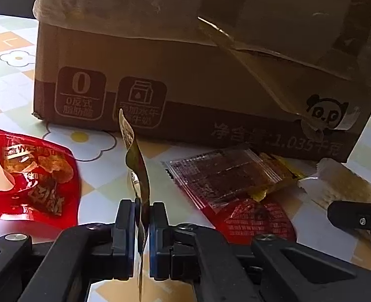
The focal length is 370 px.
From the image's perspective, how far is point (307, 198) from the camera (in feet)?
0.935

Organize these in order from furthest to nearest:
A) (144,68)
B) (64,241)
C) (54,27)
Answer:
(144,68)
(54,27)
(64,241)

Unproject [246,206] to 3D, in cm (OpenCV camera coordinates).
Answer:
(4.0, 3.7, 23.5)

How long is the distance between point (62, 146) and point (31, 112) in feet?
0.138

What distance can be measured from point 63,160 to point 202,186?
0.095 meters

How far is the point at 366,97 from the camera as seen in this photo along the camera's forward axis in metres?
0.295

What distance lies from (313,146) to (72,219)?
0.219 meters

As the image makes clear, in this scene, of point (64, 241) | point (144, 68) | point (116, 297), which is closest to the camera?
point (64, 241)

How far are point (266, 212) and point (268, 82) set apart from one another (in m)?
0.094

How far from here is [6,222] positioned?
0.185 m

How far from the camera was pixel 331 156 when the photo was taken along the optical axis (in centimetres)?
33.0

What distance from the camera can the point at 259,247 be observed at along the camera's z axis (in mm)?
96

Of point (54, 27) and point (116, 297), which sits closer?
point (116, 297)

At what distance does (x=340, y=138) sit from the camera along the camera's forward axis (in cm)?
31.8

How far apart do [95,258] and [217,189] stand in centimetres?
15.5

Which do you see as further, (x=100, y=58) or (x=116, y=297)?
(x=100, y=58)

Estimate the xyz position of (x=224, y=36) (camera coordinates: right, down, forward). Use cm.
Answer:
(2.8, -7.7, 23.9)

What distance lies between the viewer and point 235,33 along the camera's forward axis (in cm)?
24.1

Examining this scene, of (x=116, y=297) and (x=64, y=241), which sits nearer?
(x=64, y=241)

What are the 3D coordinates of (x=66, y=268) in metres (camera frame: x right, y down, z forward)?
(-0.027, 0.028, 0.078)

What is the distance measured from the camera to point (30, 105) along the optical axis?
11.20 inches

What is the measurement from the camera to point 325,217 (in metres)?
0.271

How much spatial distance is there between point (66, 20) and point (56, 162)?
0.094m
